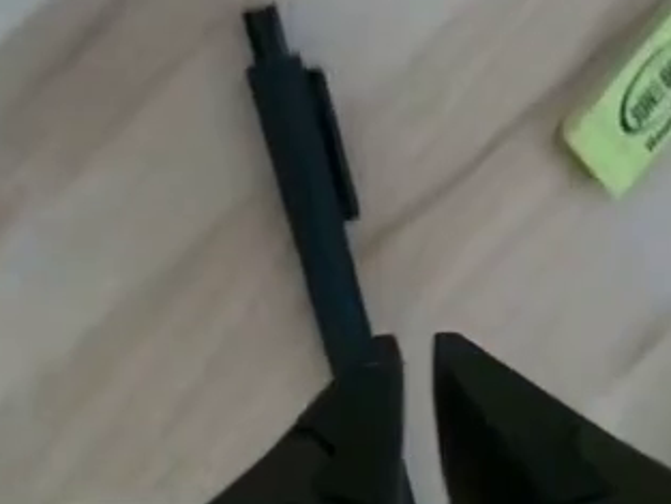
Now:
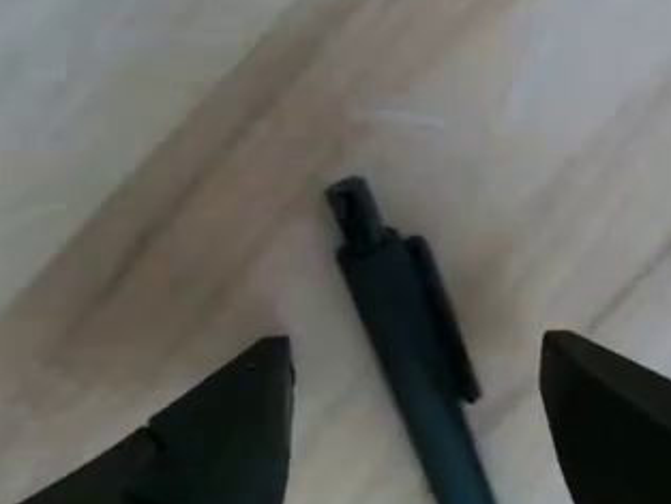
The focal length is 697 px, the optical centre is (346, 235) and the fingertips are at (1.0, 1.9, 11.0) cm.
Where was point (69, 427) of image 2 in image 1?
[1, 197]
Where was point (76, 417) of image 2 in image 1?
[8, 188]
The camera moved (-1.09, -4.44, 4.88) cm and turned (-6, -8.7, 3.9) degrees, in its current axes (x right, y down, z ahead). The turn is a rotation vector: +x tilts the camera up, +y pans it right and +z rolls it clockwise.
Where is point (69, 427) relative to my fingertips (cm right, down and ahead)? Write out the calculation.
In image 1: (1, 197)
Lens distortion: small
Without the rotation = (1, 197) rotated by (6, 8.7, -3.9) degrees = (118, 147)
Disparity in y = 147 - 427 = -280 px
Pixels from centre = 147 - 235 = -88 px
Depth = (focal length × move down - pixels from centre × move ahead) / disparity = (697 × (-4.44) - (-88) × 4.88) / (-280) = (-3094.68 - (-429.44)) / (-280) = -2665.24 / (-280) = 9.5 cm
Right of the camera = (x - centre x) × depth / focal length = (69 - 346) × 9.5 / 697 = -3.8 cm
Down from the camera = (y - centre y) × depth / focal length = (427 - 235) × 9.5 / 697 = 2.6 cm
From the fingertips = (right, down, depth) - fingertips = (-3.8, 2.6, 9.5) - (1.0, 1.9, 11.0) = (-4.8, 0.7, -1.5) cm
Between the fingers? maybe
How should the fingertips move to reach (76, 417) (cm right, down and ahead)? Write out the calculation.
In image 1: (8, 188)
Lens distortion: small
Without the rotation = (8, 188) rotated by (6, 8.7, -3.9) degrees = (123, 137)
Disparity in y = 137 - 417 = -280 px
Pixels from centre = 137 - 235 = -98 px
Depth = (focal length × move down - pixels from centre × move ahead) / disparity = (697 × (-4.44) - (-98) × 4.88) / (-280) = (-3094.68 - (-478.24)) / (-280) = -2616.44 / (-280) = 9.3 cm
Right of the camera = (x - centre x) × depth / focal length = (76 - 346) × 9.3 / 697 = -3.6 cm
Down from the camera = (y - centre y) × depth / focal length = (417 - 235) × 9.3 / 697 = 2.4 cm
From the fingertips = (right, down, depth) - fingertips = (-3.6, 2.4, 9.3) - (1.0, 1.9, 11.0) = (-4.6, 0.5, -1.7) cm
Between the fingers? maybe
